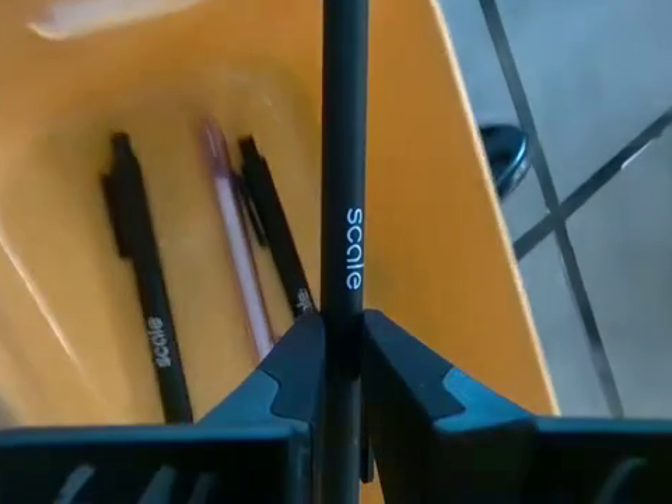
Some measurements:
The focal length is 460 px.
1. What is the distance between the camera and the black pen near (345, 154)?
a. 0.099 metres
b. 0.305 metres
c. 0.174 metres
a
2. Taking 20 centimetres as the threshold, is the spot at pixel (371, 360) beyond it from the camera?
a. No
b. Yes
a
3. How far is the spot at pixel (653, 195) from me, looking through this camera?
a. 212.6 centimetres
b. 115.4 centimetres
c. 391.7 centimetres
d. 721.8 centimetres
a
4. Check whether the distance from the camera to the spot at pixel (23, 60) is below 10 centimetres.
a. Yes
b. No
b
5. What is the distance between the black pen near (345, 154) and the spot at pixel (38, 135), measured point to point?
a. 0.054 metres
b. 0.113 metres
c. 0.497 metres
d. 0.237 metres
b
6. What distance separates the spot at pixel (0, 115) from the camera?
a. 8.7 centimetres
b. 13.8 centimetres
b
